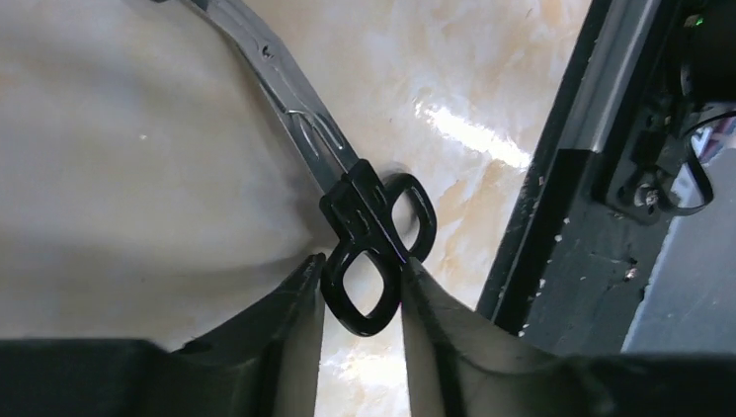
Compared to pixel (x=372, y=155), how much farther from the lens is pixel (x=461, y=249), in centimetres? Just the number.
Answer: 3.8
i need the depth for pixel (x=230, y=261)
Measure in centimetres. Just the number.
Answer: 13.5
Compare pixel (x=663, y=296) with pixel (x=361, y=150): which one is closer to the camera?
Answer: pixel (x=361, y=150)
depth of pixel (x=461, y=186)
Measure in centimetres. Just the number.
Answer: 18.3
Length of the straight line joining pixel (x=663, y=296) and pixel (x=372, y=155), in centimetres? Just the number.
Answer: 27.8
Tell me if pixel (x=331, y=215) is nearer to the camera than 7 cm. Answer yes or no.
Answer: no
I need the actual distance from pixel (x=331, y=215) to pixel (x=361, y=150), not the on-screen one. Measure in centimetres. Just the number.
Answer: 3.0
